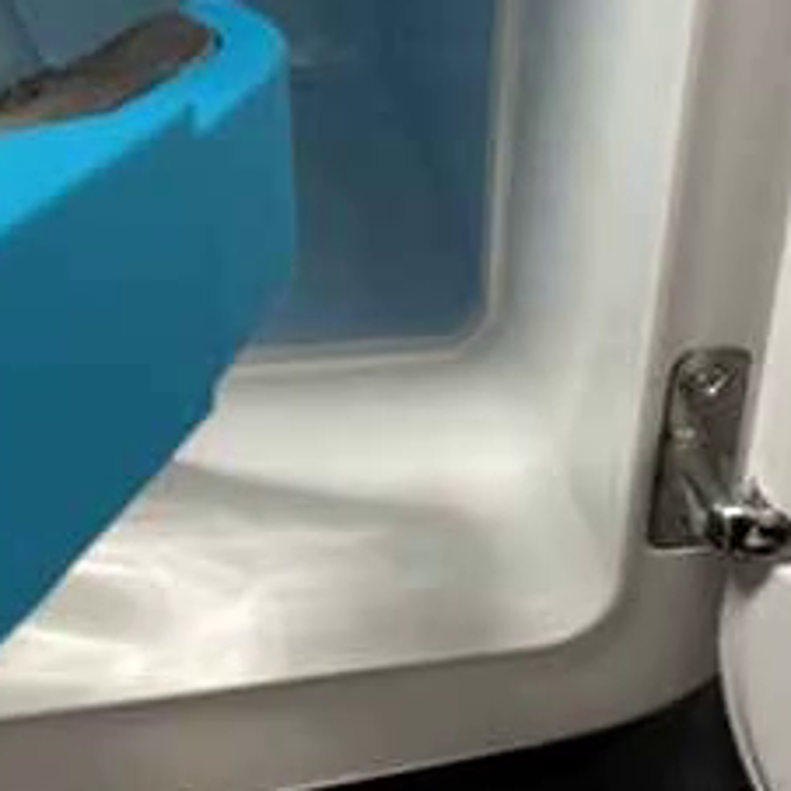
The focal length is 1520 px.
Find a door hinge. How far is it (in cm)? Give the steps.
Location: (705, 505)
Edges: (722, 549), (746, 355)
Size in pixels = sqrt((746 - 722)**2 + (549 - 355)**2) = 195 px
Real size ~ 2.7 cm
Depth = focal length * real size / size in pixels = 1520 * 2.7 / 195 = 21.0 cm
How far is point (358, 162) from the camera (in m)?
0.358
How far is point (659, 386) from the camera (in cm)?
21.4
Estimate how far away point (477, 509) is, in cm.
25.8
